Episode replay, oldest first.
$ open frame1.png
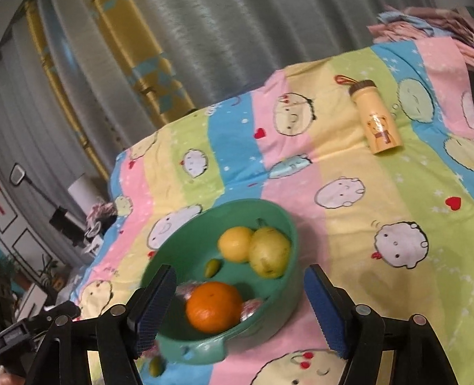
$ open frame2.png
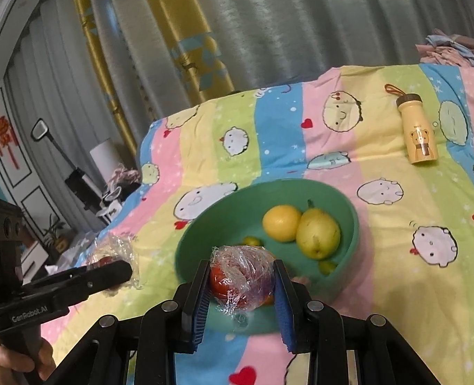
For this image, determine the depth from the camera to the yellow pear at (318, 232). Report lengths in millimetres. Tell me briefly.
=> Approximately 227 mm.
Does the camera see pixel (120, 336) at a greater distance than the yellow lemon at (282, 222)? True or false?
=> false
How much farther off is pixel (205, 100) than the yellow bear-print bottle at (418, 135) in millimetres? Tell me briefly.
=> 645 mm.
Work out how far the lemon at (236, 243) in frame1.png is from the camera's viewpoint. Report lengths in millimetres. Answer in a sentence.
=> The lemon at (236, 243) in frame1.png sits about 282 mm away.
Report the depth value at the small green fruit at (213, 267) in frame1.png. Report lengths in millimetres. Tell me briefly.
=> Close to 307 mm.
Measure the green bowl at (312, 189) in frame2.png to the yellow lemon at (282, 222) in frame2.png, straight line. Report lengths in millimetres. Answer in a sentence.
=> It's about 61 mm.
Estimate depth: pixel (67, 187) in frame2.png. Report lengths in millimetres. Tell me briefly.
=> 1538 mm, roughly.
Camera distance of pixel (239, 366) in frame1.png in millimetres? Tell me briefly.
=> Close to 168 mm.
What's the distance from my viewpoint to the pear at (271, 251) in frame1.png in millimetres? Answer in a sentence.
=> It's 232 mm away.
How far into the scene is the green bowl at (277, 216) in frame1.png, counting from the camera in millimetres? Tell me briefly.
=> Depth: 249 mm.
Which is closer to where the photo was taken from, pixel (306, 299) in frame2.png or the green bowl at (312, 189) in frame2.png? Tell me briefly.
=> Going with pixel (306, 299) in frame2.png.
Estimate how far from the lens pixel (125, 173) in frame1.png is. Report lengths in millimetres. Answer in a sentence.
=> The camera is 658 mm from pixel (125, 173) in frame1.png.
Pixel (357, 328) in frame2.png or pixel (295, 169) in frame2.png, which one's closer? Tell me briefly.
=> Pixel (357, 328) in frame2.png, I think.
